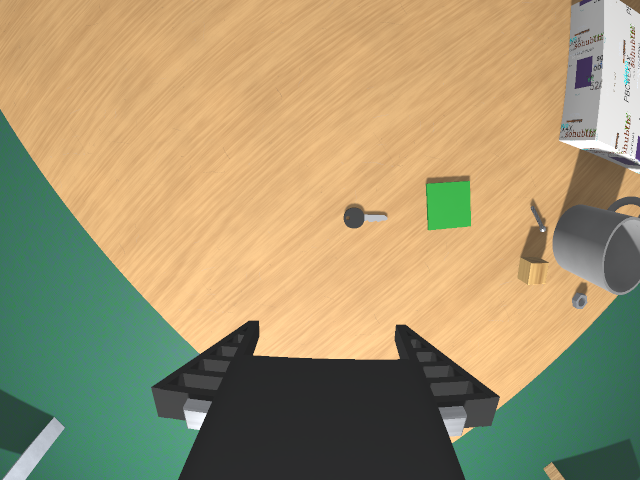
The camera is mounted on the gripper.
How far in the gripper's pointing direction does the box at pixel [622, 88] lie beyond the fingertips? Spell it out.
eighteen centimetres

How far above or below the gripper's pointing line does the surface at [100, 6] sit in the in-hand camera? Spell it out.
up twenty-six centimetres

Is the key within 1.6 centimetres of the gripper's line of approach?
no

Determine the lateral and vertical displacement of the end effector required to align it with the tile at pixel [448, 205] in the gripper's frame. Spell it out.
right twelve centimetres and up three centimetres

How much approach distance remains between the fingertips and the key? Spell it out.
twenty-two centimetres

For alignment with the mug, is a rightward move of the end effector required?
yes

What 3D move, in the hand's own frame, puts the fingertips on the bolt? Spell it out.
right twenty-four centimetres, up one centimetre and forward twenty-three centimetres

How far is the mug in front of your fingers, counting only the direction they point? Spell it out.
seventeen centimetres

